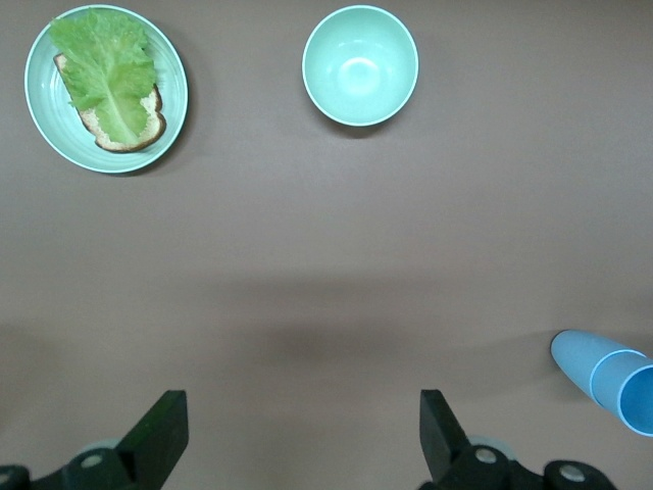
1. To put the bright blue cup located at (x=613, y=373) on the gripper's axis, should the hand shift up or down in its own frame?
In gripper coordinates, the vertical direction toward the bright blue cup located at (x=613, y=373) is down.
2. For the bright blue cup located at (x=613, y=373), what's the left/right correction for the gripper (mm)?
For the bright blue cup located at (x=613, y=373): 327 mm right.
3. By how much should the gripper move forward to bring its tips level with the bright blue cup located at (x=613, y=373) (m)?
0.266 m along the approach axis.
